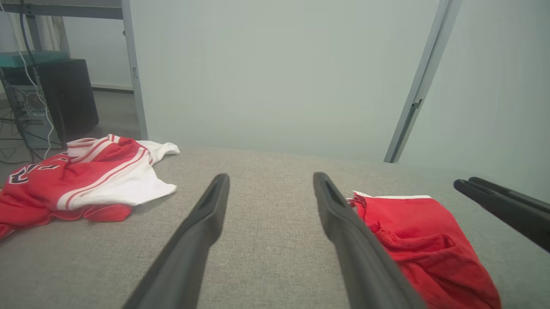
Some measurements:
the folded red garment at (413, 232) z distance from camera = 9 inches
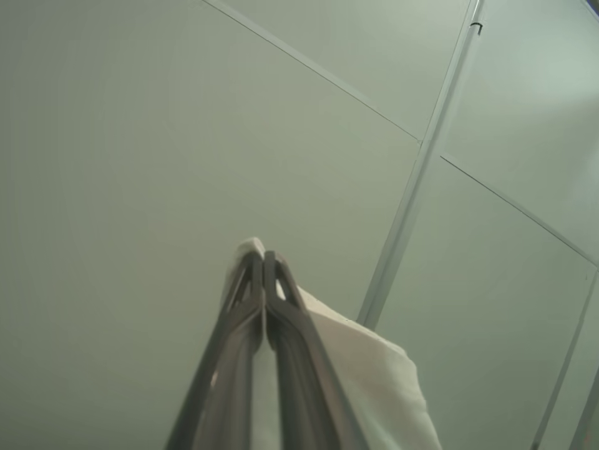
the surface at (455, 35) z distance from camera = 28 inches
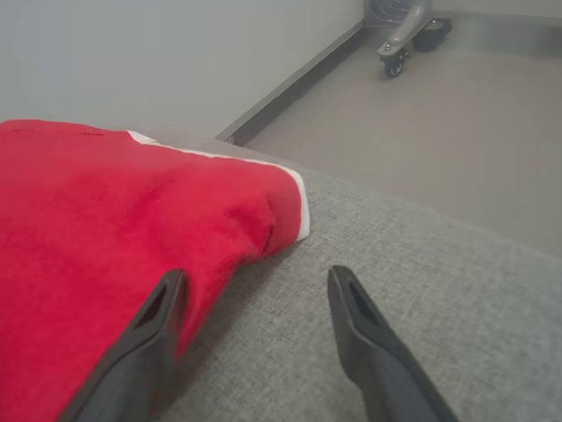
the surface at (311, 37) z distance from camera = 31 inches
